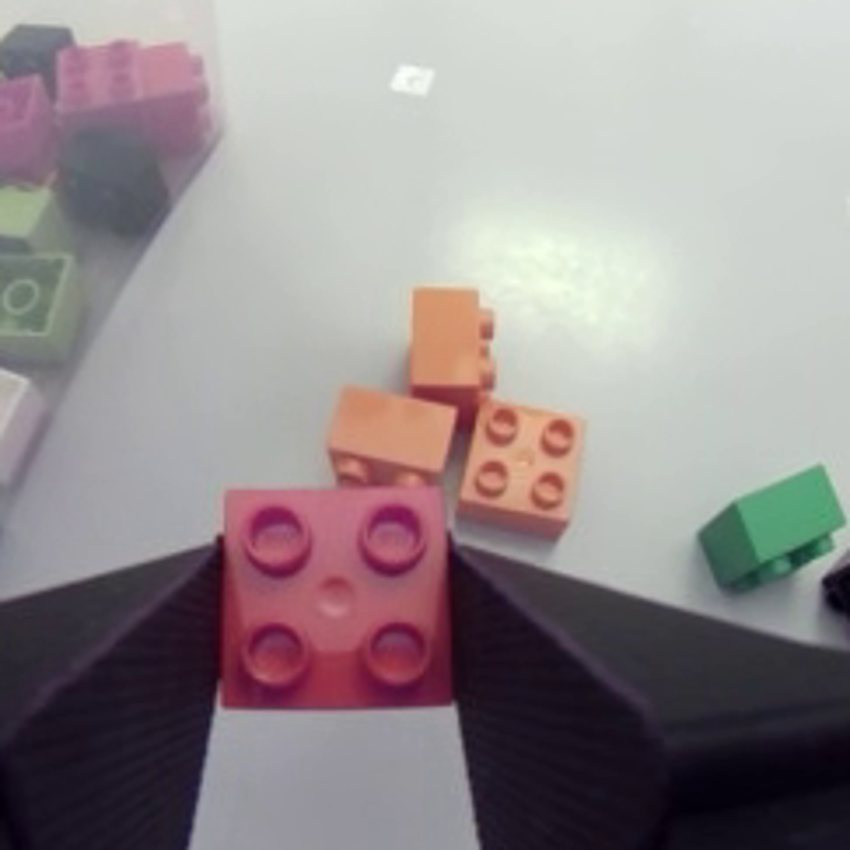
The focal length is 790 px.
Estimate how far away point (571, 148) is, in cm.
28.8
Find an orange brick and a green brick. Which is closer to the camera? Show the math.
Orange brick: pixel (519, 480), depth ≈ 21.0 cm
Green brick: pixel (767, 533), depth ≈ 18.2 cm
Comparison: 18.2 < 21.0
Closer to the camera: green brick
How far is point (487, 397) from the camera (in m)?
0.22
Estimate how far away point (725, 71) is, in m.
0.30
